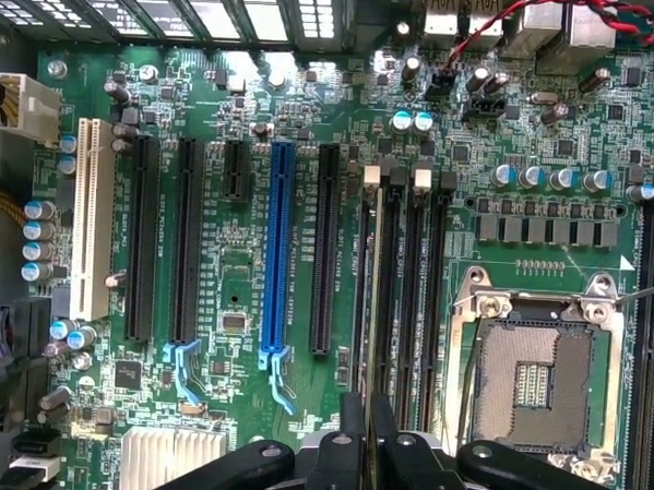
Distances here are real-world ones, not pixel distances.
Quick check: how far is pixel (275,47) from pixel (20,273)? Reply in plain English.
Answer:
Straight line: 15.4 cm.
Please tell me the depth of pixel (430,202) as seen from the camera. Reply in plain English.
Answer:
The depth is 18.9 cm.
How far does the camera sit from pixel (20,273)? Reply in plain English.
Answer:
Looks like 19.4 cm.
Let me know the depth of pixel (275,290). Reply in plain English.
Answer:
I'd say 18.7 cm.
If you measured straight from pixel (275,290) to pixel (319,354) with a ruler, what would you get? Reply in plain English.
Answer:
About 3.4 cm apart.
